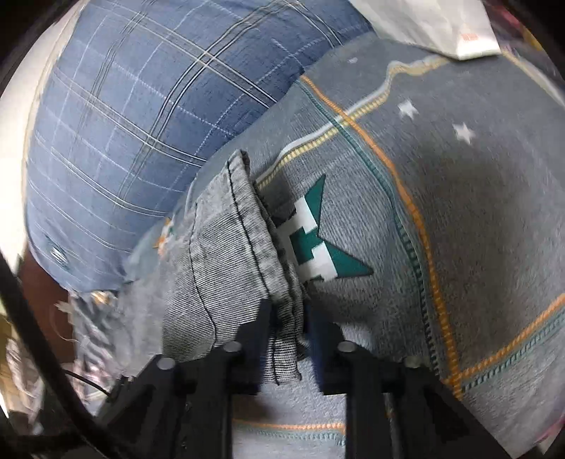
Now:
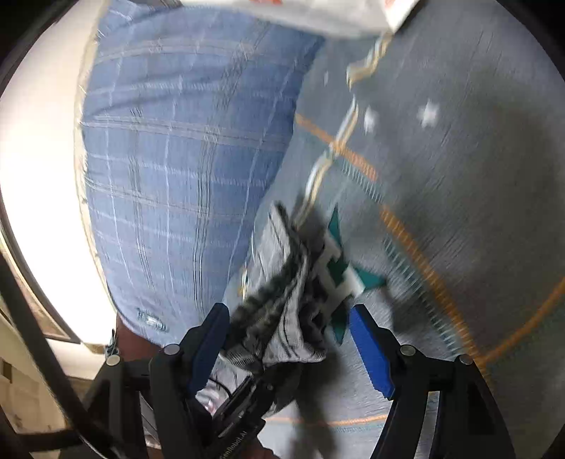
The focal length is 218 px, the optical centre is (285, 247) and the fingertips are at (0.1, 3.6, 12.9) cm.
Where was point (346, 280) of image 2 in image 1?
[315, 259]
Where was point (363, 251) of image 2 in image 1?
[348, 231]
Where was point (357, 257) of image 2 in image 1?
[338, 236]
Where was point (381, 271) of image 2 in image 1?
[367, 258]
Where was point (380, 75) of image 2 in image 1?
[426, 80]
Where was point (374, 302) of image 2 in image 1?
[348, 292]
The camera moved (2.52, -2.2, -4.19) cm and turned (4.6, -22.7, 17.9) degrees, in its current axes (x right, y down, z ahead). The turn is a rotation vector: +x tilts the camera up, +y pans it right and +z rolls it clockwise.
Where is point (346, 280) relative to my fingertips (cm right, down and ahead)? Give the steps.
Same point in image 1: (315, 259)
Lens distortion: small
Without the rotation = (315, 259) rotated by (-4.6, 22.7, -17.9) degrees = (418, 253)
Shift in x = 418 - 346 = 72 px
Pixels from centre = 418 - 285 = 133 px
Depth = (focal length * move right - pixels from centre * move ahead) / shift = (218 * 2.52 - 133 * (-4.19)) / 72 = (549.36 - (-557.27)) / 72 = 1106.63 / 72 = 15.4 cm
Right of the camera ~ 4.4 cm
Down from the camera ~ 2.5 cm
Offset = (right, down, depth) - fingertips = (4.4, 2.5, 15.4) - (0.1, 3.6, 12.9) = (4.3, -1.1, 2.5) cm
Between the fingers? no
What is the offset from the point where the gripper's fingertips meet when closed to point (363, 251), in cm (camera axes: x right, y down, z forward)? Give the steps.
Same point in image 1: (348, 231)
Lens distortion: small
Without the rotation = (348, 231) rotated by (-4.6, 22.7, -17.9) degrees = (450, 209)
Shift in x = 450 - 363 = 87 px
Pixels from centre = 450 - 285 = 165 px
Depth = (focal length * move right - pixels from centre * move ahead) / shift = (218 * 2.52 - 165 * (-4.19)) / 87 = (549.36 - (-691.35)) / 87 = 1240.71 / 87 = 14.3 cm
Right of the camera ~ 5.3 cm
Down from the camera ~ 0.3 cm
Offset = (right, down, depth) - fingertips = (5.3, 0.3, 14.3) - (0.1, 3.6, 12.9) = (5.2, -3.3, 1.4) cm
Between the fingers? no
